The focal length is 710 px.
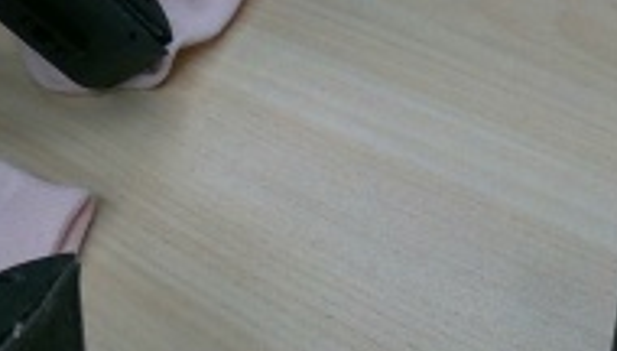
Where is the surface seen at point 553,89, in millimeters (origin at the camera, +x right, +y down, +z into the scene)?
(57, -20, 171)

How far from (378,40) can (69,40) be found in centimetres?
7.8

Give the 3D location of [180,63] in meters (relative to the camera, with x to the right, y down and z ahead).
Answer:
(-0.036, -0.031, 0.199)

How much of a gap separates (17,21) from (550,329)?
137mm

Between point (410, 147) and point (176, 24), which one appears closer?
point (410, 147)

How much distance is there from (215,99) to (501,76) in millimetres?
72

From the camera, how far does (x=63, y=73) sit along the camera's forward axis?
18.2 cm

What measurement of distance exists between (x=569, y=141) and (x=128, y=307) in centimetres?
10.5

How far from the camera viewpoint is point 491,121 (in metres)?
0.168

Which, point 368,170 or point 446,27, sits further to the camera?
point 446,27

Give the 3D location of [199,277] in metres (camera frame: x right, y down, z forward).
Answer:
(-0.024, 0.023, 0.156)

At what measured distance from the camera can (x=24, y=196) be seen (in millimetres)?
168

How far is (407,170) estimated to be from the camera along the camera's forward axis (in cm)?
16.4

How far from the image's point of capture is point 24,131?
193 millimetres

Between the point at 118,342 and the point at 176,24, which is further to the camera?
the point at 176,24

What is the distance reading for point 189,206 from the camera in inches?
6.63

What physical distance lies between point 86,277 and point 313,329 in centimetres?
5.6

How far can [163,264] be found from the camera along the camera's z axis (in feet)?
0.523

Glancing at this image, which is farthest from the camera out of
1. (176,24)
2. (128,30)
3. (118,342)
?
(176,24)

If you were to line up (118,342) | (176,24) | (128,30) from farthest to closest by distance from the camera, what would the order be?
(176,24) > (128,30) > (118,342)

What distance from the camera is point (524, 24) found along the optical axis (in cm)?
18.5

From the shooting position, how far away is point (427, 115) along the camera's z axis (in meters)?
0.173
